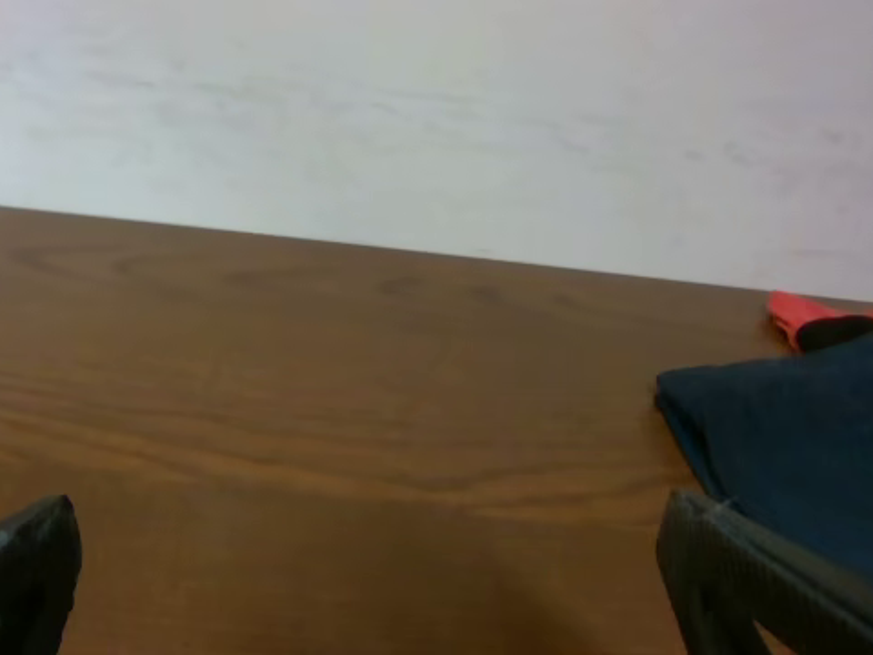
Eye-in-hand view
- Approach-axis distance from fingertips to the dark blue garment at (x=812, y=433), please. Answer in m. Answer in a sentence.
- The remaining forward travel before the fingers are even with the dark blue garment at (x=812, y=433) is 0.221 m.
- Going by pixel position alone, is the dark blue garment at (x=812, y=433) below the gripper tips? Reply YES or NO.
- NO.
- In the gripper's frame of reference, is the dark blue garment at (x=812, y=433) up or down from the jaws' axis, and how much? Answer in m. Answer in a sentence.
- In the end effector's frame, the vertical correction needed to align with the dark blue garment at (x=812, y=433) is 0.133 m down.
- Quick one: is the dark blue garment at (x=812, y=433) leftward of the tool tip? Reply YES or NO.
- NO
